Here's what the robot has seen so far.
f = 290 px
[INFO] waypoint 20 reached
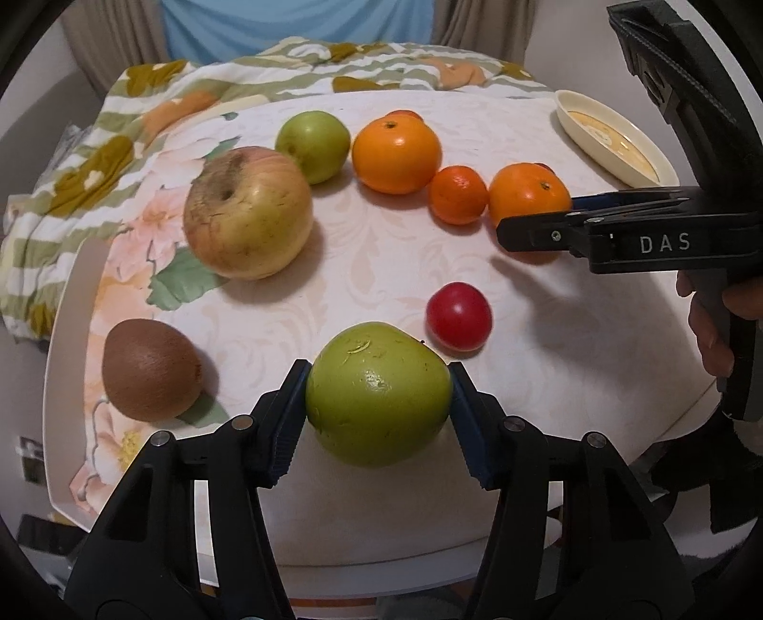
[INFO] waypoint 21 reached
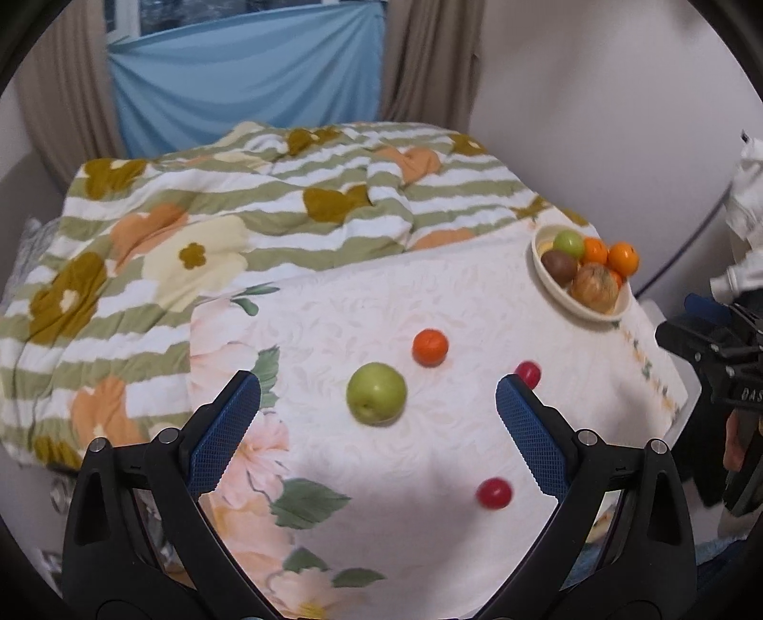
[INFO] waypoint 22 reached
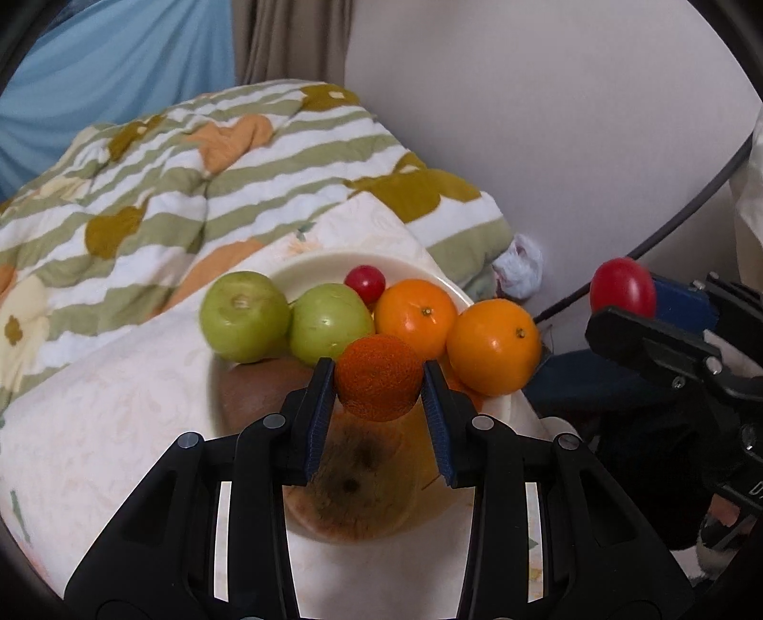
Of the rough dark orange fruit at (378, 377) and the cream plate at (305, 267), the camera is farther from the cream plate.
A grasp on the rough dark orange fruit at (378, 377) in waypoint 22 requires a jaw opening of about 3.3 centimetres.
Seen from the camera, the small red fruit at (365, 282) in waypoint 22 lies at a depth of 20.0 centimetres.
